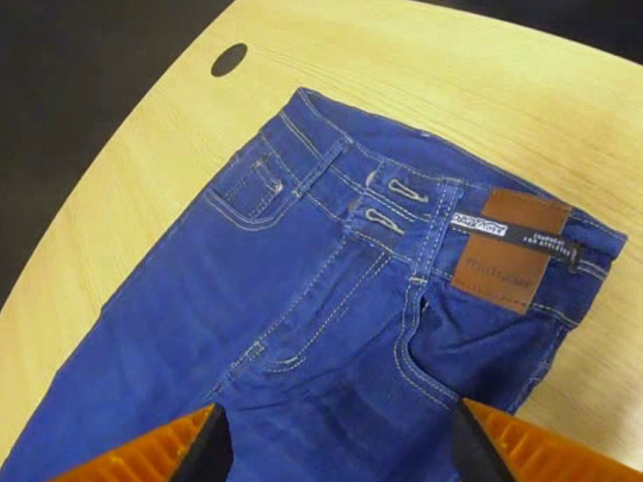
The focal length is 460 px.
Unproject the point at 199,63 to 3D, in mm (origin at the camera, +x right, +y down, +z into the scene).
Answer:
(-157, -255, 518)

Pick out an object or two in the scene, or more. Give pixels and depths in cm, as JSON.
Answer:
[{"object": "waist", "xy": [437, 192], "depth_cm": 22.3}]

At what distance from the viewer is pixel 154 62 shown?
1.768 ft

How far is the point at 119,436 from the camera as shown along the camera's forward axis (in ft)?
1.063

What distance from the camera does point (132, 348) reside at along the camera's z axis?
35.3 centimetres

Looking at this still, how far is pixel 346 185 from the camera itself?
0.285 m

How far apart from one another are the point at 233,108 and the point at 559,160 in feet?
1.039

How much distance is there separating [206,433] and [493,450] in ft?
0.278

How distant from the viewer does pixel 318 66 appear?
0.383 m

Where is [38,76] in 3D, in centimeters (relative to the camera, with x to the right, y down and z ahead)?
(-34.6, -22.2, 43.1)

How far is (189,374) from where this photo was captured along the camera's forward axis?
298 millimetres

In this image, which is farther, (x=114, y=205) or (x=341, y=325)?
(x=114, y=205)

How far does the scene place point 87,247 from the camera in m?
0.484

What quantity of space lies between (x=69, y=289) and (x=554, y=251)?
50.4 cm

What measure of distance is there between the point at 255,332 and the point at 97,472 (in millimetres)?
186

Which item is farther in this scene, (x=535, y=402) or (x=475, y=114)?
(x=475, y=114)

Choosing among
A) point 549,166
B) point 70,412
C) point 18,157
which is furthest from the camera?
point 18,157

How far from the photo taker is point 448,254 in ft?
0.674
